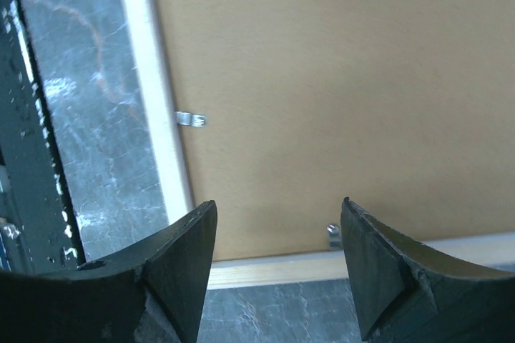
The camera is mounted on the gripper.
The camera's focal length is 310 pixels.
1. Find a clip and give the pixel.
(191, 119)
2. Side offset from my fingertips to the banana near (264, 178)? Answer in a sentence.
I can't find the banana in this picture.
